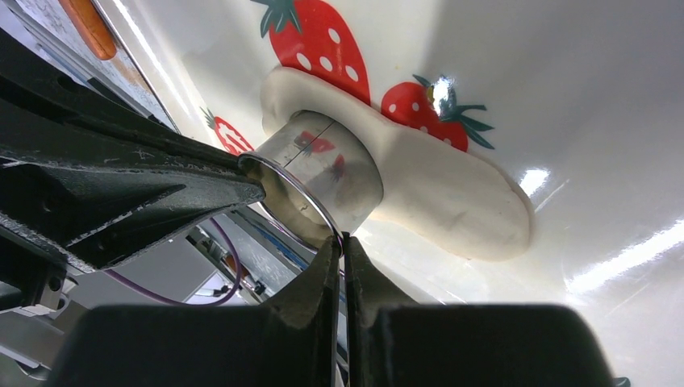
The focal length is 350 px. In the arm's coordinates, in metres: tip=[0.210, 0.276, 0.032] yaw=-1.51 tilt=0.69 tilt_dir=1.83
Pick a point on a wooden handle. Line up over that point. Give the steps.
Wooden handle: pixel (96, 35)
Spot straight below the gripper: (375, 204)
Gap right in the image ≈ -0.251 m
Gap up in the image ≈ -0.012 m (as if seen from straight overhead; perspective puts the point's pixel above the landing spot)
Image right, in the arm's axes = (cos(yaw), sin(yaw)) = (cos(-1.51), sin(-1.51)) = (0.061, -0.998)
Image up, in the arm's axes = (-sin(yaw), cos(yaw)) = (0.998, 0.061)
Move = gap right · image right + gap up · image up = -0.251 · (0.061, -0.998) + (-0.012) · (0.998, 0.061) = (-0.027, 0.250) m
Goal = tip + move = (0.210, 0.276) + (-0.027, 0.250) = (0.183, 0.526) m
Distance to move = √((-0.027)² + 0.250²) = 0.251 m
Lined up before moving (within 0.02 m)? 0.251 ≥ 0.02, so no
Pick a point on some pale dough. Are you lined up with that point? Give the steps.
Pale dough: pixel (449, 199)
Spot straight below the gripper: (375, 204)
Gap right in the image ≈ 0.029 m
Gap up in the image ≈ 0.029 m
Image right, in the arm's axes = (cos(yaw), sin(yaw)) = (cos(-1.51), sin(-1.51)) = (0.061, -0.998)
Image up, in the arm's axes = (-sin(yaw), cos(yaw)) = (0.998, 0.061)
Move = gap right · image right + gap up · image up = 0.029 · (0.061, -0.998) + 0.029 · (0.998, 0.061) = (0.031, -0.027) m
Goal = tip + move = (0.210, 0.276) + (0.031, -0.027) = (0.241, 0.249) m
Distance to move = √(0.031² + (-0.027)²) = 0.041 m
Lined up (within 0.02 m)? 0.041 ≥ 0.02, so no
